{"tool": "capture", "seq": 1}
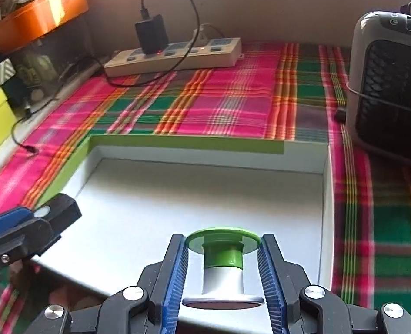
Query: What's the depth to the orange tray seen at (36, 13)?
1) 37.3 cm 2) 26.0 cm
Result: 1)
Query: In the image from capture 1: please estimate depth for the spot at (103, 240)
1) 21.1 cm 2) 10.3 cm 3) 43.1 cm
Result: 1)
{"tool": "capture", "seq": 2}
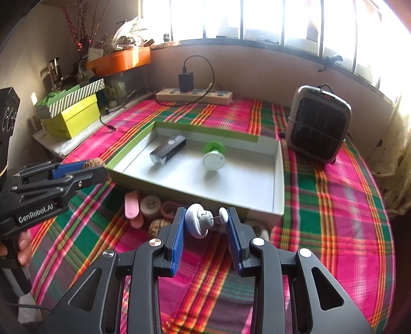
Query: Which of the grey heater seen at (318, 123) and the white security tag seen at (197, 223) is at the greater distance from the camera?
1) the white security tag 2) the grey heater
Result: 2)
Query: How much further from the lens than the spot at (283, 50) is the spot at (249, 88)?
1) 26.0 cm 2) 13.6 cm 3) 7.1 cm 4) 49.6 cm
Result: 2)
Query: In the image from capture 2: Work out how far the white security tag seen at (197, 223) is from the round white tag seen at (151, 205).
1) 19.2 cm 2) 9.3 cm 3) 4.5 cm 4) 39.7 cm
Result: 2)
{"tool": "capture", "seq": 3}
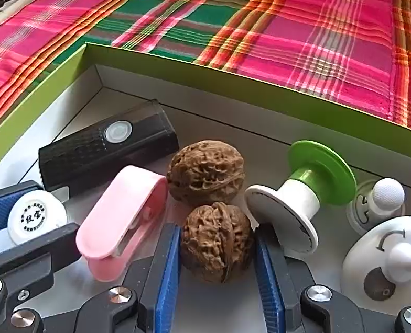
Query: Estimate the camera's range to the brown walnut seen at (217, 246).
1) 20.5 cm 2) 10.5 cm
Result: 2)
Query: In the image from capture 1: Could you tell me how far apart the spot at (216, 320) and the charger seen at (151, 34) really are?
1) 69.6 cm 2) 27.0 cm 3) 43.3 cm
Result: 3)
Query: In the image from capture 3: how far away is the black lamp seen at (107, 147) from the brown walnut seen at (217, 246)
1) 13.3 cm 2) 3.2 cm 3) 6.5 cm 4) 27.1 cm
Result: 3)
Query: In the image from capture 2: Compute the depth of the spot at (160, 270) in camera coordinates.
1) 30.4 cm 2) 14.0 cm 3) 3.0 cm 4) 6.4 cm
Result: 4)
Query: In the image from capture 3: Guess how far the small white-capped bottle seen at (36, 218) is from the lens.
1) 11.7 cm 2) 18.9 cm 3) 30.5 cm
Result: 1)
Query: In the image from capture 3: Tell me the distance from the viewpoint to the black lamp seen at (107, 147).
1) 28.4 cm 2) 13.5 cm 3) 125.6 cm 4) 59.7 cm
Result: 2)
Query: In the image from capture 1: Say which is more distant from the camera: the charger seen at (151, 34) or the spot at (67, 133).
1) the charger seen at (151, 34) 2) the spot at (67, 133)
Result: 1)
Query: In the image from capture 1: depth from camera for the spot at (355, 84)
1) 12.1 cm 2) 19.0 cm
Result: 2)
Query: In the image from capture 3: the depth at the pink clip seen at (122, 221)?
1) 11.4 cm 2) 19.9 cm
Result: 1)
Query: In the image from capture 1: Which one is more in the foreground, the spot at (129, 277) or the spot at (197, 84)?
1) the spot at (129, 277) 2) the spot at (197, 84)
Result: 1)
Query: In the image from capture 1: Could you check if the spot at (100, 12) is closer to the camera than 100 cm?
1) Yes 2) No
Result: 1)
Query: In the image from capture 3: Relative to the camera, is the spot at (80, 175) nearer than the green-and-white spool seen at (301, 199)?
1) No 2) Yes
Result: 1)
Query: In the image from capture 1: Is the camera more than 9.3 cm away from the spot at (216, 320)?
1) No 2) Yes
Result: 2)
